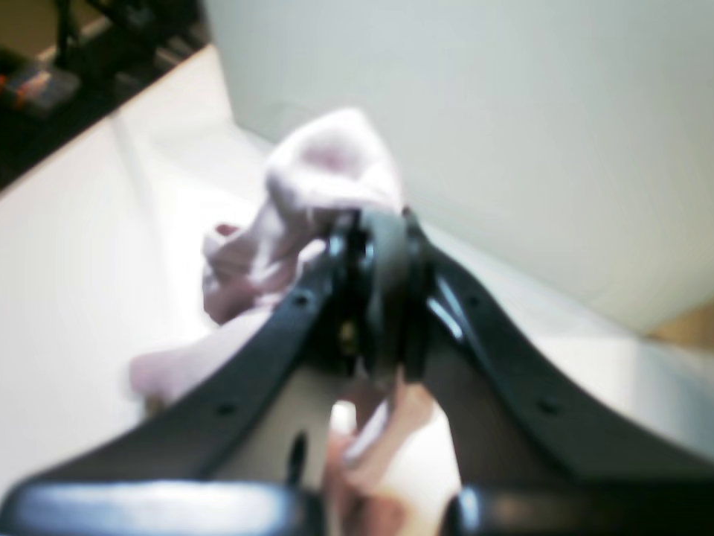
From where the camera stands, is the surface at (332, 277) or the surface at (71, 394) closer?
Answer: the surface at (332, 277)
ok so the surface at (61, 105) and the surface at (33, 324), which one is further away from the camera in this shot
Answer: the surface at (61, 105)
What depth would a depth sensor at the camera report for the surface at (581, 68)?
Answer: approximately 13.3 in
